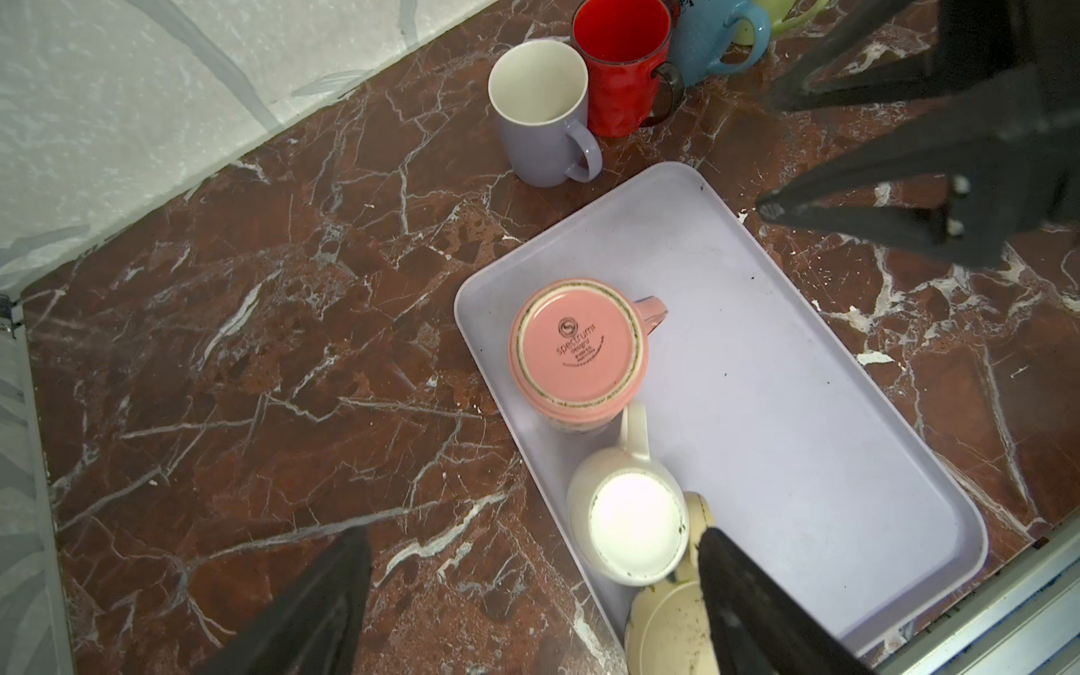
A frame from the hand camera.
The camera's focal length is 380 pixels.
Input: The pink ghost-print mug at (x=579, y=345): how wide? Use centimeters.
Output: 8 centimeters
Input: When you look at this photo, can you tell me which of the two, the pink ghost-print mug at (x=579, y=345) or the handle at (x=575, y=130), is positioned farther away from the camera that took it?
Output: the handle
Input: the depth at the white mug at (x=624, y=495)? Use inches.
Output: 8 inches
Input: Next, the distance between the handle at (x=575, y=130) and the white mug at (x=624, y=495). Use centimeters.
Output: 27 centimeters
